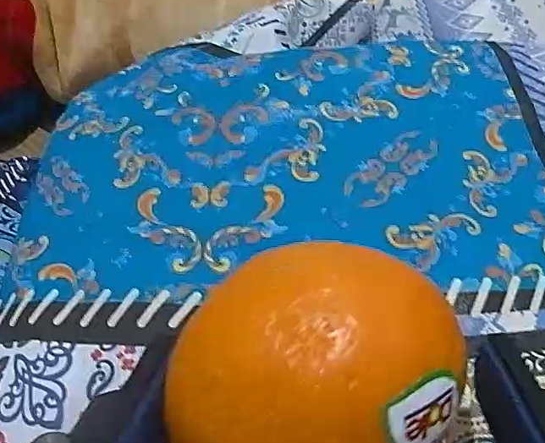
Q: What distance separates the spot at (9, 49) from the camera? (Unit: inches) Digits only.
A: 17.6
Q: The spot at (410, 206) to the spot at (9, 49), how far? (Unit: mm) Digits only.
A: 445
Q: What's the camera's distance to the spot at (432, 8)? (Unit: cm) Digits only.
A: 34.4
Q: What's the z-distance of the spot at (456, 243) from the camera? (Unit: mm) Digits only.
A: 162
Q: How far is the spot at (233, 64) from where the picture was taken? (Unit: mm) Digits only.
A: 225
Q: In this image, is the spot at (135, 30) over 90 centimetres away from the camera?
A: no
